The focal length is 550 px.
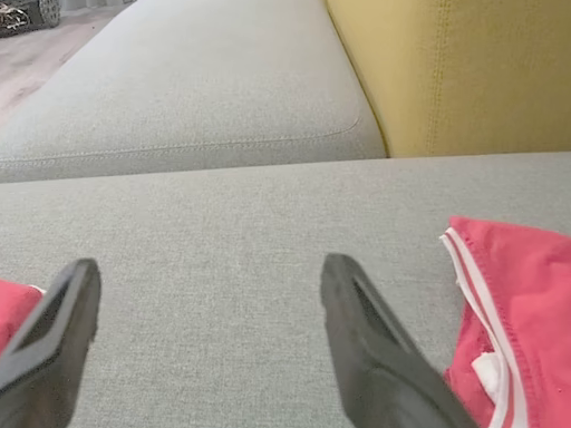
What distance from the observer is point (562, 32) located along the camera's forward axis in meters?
0.567

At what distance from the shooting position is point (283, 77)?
793mm

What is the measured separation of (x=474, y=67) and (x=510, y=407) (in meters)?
0.422

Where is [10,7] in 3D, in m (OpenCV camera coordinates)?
(-1.609, -1.223, 3.057)

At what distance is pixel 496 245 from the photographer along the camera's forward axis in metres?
0.336

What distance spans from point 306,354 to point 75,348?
0.227m

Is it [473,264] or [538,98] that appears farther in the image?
[538,98]

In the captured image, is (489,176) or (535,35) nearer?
(489,176)

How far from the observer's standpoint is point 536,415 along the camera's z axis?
0.253 m

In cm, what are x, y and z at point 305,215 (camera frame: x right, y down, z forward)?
(1.4, 0.2, 42.5)

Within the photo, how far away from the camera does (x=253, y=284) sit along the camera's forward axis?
0.353m

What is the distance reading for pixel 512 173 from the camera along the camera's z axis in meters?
0.490

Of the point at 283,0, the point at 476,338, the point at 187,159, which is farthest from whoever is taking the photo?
the point at 283,0

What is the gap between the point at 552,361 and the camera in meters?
0.274

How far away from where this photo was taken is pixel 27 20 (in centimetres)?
309.6

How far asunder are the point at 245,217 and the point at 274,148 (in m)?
0.269

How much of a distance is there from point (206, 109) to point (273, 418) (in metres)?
0.517

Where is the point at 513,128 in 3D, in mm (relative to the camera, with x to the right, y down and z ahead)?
(236, -89, 619)

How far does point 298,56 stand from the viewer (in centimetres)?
88.4

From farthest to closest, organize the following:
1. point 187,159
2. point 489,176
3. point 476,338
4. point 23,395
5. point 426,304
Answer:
point 187,159, point 489,176, point 426,304, point 476,338, point 23,395

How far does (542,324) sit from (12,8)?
11.458ft

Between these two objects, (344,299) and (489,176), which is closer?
(344,299)

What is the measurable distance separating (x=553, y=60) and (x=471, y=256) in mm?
348
